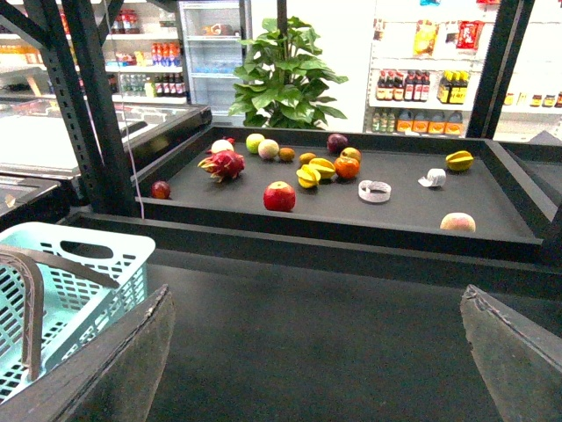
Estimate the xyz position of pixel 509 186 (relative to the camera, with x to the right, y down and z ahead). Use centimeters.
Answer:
(69.6, -8.7, 105.8)

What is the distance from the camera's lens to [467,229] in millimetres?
868

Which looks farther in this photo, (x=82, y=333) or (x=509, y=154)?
(x=509, y=154)

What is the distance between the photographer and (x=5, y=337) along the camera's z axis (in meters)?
0.536

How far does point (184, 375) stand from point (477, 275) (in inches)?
23.59

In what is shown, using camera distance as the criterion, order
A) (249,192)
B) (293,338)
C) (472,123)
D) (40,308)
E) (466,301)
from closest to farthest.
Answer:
(466,301) → (40,308) → (293,338) → (249,192) → (472,123)

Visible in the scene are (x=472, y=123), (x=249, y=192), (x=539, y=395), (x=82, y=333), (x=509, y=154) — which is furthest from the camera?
(x=472, y=123)

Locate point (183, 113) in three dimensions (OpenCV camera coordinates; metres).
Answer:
(-0.417, -0.433, 1.489)

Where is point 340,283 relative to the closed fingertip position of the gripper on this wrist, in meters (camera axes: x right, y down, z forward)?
(0.118, 0.125, 0.654)

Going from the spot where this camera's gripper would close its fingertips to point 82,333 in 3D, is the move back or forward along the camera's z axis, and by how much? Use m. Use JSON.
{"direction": "forward", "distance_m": 0.328}

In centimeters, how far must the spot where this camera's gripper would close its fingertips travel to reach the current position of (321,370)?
53.6

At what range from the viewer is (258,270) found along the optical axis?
2.636ft

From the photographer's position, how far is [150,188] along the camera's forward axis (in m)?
1.109

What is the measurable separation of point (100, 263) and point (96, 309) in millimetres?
158

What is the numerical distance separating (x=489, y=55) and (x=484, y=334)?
1.982 m

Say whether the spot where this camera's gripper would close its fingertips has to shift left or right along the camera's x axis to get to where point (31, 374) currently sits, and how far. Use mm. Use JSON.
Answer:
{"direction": "left", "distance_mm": 260}

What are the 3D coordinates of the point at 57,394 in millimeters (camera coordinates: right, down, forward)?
(-40, 32, 61)

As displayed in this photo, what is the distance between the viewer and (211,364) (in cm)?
59.4

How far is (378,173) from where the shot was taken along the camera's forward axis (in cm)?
125.0

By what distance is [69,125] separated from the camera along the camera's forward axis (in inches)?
31.97

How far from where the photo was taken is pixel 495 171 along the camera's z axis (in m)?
1.184

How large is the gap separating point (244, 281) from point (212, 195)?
0.428 m

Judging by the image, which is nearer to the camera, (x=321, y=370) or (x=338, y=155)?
(x=321, y=370)

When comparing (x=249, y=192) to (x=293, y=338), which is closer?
(x=293, y=338)

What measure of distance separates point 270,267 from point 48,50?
2.189ft

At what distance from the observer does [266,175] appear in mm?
1250

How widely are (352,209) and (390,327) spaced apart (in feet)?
1.450
